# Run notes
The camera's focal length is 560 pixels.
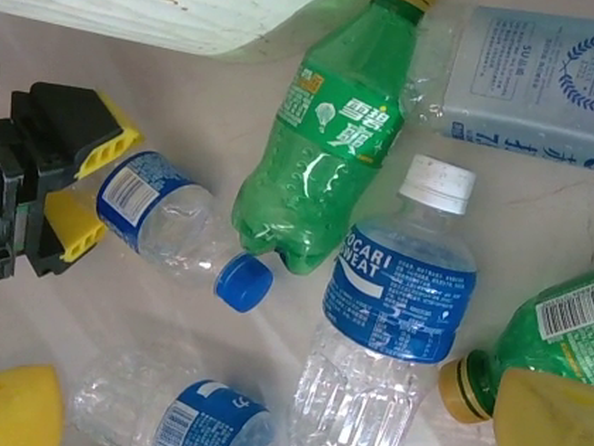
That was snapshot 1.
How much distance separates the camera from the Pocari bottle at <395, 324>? 24.5 centimetres.
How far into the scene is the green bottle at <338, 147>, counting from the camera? 26.1 centimetres.
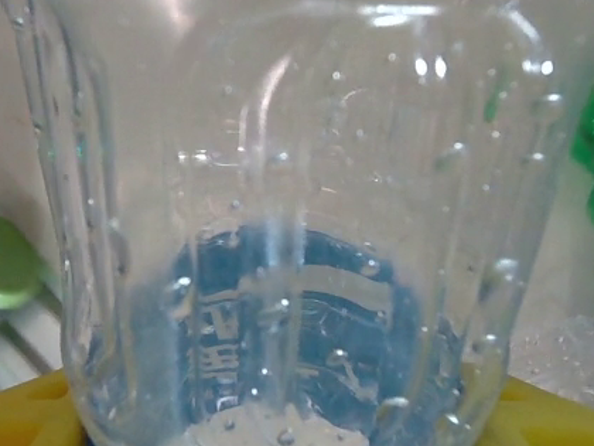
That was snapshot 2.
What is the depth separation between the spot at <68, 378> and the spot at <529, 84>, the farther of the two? 14.1 centimetres.
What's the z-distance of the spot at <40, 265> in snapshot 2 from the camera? 25.2 centimetres.
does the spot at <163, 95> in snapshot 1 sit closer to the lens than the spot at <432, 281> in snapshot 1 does No.
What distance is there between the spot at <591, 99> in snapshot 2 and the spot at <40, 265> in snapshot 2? 23.1 centimetres.
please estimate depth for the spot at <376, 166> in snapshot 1 27.3 centimetres.
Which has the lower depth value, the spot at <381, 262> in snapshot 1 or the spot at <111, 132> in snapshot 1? The spot at <381, 262> in snapshot 1.
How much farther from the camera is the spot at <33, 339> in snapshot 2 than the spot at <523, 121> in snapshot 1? 4.2 centimetres.
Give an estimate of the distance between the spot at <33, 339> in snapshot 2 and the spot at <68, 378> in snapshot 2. 20.8 centimetres.
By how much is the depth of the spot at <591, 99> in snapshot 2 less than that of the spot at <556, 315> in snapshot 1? 5.5 centimetres.
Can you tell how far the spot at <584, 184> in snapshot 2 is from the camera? 20.7 centimetres.
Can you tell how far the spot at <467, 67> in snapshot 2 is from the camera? 22.5 centimetres.
